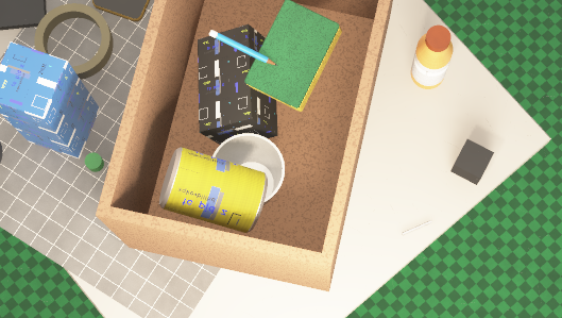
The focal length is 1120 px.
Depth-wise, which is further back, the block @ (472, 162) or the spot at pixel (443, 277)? the spot at pixel (443, 277)
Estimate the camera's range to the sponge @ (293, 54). 1.33 metres
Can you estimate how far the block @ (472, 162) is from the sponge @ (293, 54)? 0.27 metres
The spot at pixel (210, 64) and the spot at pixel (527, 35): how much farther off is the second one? 0.99 metres
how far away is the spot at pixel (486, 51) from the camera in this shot 2.40 metres
